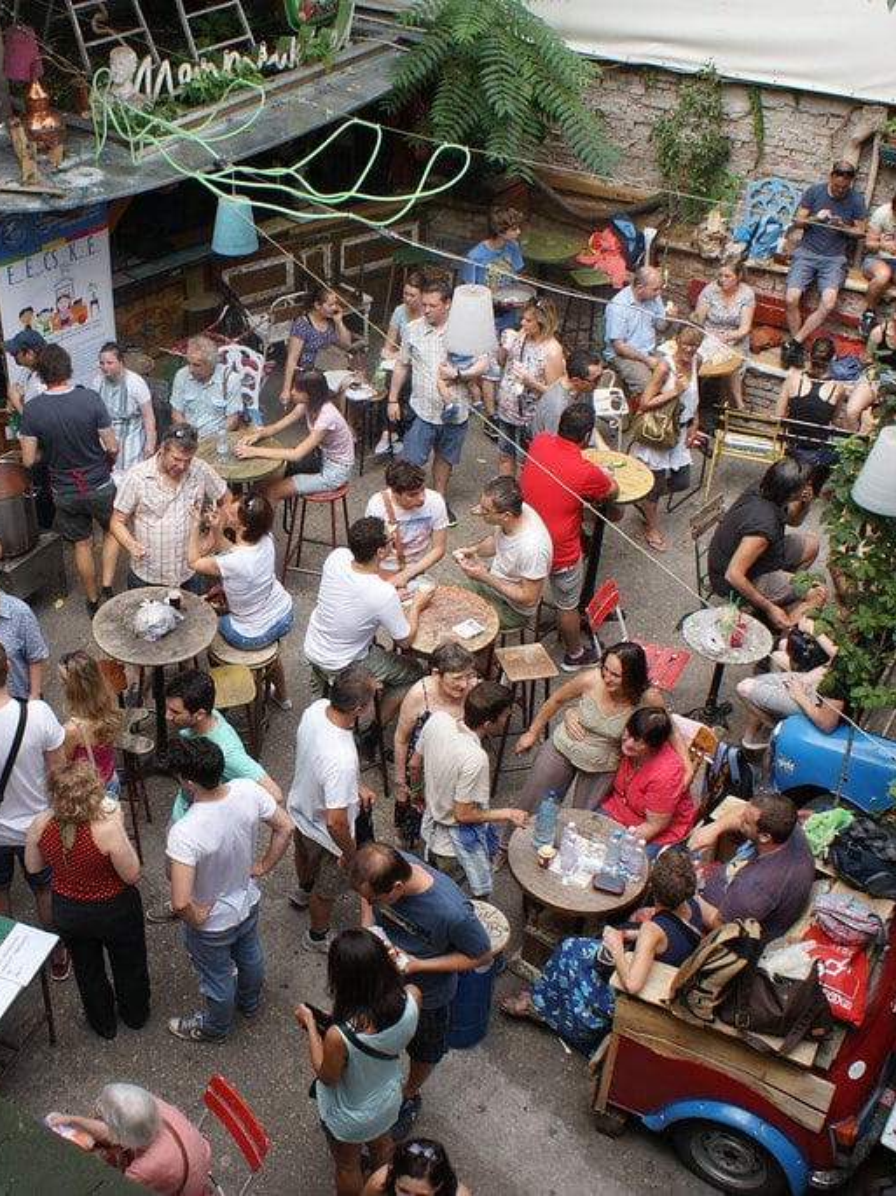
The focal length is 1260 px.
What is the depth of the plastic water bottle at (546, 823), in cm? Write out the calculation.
Edge pixels: (549, 789), (542, 848)
Real span ≈ 29.3 cm
Apparent span = √((549 − 542)² + (848 − 789)²) = 59 px
Depth = focal length × real span / apparent span = 1260 × 29.3 / 59 = 625.7 cm
